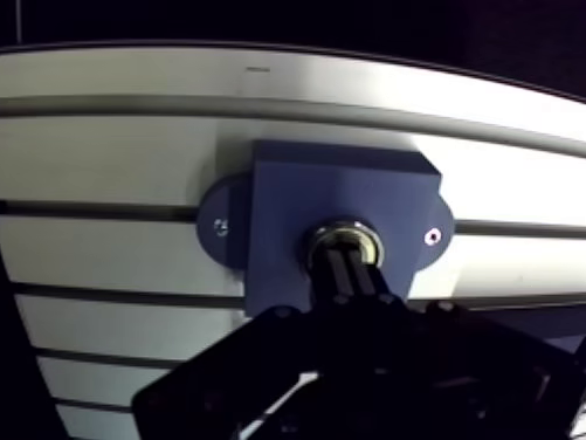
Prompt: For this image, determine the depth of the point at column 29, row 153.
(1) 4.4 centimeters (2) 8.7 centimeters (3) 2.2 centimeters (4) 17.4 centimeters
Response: (4)

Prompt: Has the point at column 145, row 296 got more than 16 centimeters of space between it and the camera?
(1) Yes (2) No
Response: (1)

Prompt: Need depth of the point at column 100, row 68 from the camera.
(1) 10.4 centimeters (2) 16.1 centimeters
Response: (2)

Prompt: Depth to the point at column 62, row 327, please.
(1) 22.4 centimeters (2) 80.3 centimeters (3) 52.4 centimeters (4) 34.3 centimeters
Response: (1)

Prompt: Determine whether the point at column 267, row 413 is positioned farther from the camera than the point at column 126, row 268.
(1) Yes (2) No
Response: (2)

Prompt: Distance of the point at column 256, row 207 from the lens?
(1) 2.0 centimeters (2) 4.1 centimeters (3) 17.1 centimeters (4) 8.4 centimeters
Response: (3)

